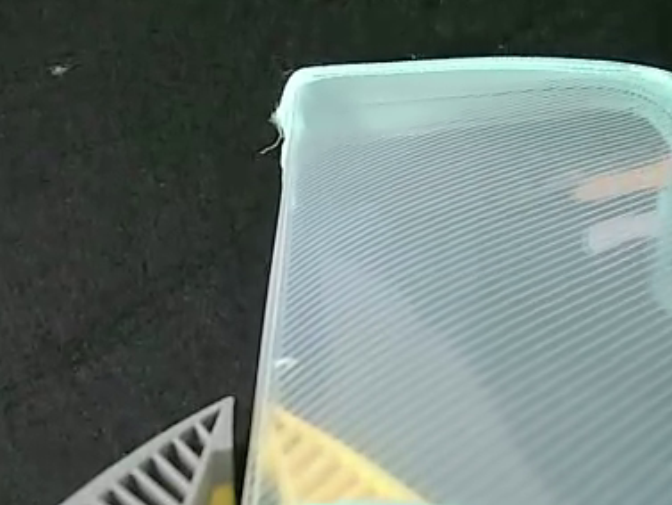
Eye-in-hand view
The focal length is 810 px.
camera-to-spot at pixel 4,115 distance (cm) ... 31.6
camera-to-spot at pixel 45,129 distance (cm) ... 31.0
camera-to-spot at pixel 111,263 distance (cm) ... 28.9
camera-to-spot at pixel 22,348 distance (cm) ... 28.9
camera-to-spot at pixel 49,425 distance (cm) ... 27.9
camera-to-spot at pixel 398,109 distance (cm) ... 26.1
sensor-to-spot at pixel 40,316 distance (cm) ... 29.0
